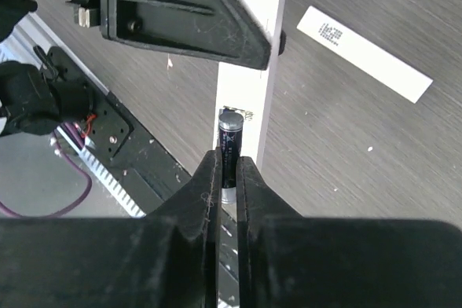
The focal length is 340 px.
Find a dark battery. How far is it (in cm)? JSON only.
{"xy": [231, 119], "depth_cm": 13.6}
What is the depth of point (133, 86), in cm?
49.4
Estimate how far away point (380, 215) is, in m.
0.379
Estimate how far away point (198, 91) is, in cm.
45.1
